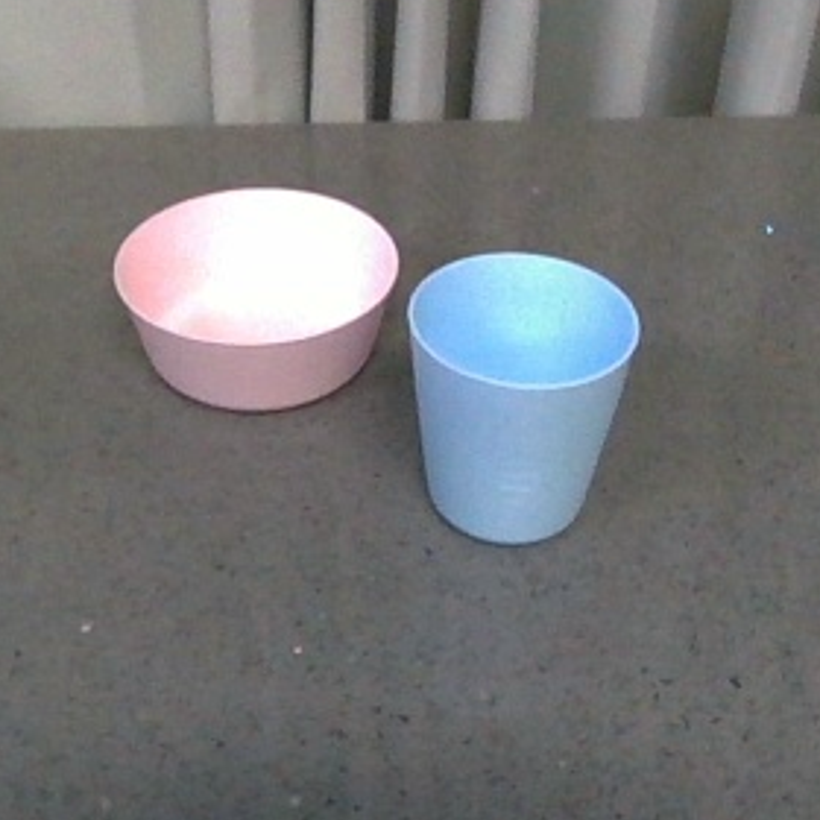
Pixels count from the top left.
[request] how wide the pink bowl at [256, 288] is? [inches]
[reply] 4.4
